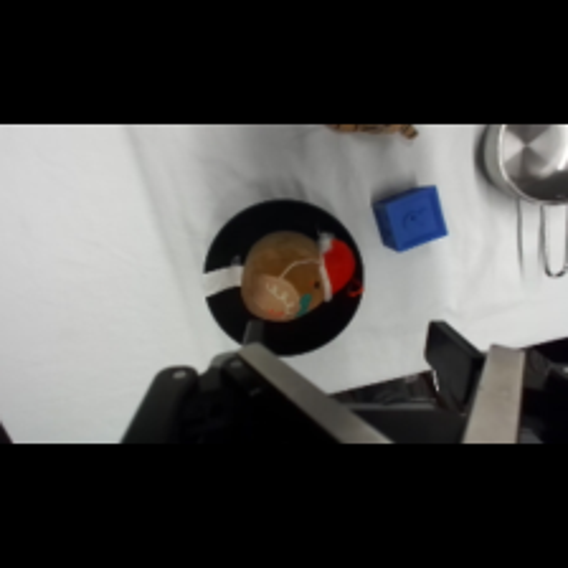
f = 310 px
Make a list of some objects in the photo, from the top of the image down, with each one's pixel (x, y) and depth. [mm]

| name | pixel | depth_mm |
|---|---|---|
| stainless steel pot | [526, 161] | 355 |
| blue cube | [412, 219] | 327 |
| black round plate | [315, 330] | 365 |

